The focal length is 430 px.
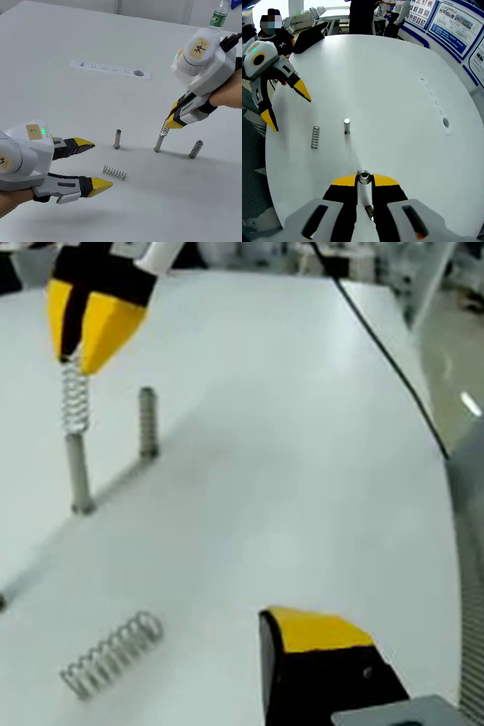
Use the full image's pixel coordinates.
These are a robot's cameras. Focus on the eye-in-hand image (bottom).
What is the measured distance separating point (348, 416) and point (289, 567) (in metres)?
0.232

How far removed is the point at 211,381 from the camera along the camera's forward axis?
500 millimetres

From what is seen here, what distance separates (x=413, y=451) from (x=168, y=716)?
1.032 ft

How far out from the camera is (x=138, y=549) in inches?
9.99

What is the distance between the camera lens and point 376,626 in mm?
219

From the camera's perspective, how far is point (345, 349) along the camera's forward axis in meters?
0.654

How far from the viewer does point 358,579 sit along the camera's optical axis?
0.248 meters

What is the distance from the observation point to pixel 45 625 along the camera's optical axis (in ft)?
0.642

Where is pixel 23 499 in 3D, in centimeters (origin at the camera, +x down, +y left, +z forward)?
(1.5, 15.2, 27.8)

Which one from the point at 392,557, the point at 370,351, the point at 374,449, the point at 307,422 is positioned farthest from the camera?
the point at 370,351

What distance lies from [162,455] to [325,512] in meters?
0.140

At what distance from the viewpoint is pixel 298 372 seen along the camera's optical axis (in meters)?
0.551

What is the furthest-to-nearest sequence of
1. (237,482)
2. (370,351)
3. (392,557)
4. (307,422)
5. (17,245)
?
(17,245), (370,351), (307,422), (237,482), (392,557)

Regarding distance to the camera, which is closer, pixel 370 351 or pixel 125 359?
pixel 125 359

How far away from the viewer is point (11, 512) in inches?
10.46

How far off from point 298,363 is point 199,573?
407 mm

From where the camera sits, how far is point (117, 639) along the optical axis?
194 millimetres

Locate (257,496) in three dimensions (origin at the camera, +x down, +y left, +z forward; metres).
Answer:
(0.009, -0.012, 0.312)

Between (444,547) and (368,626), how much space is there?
9.4cm

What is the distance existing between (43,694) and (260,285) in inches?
50.52

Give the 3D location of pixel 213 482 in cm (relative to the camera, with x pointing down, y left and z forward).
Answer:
(-0.2, 2.1, 32.2)

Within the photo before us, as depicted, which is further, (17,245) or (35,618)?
(17,245)
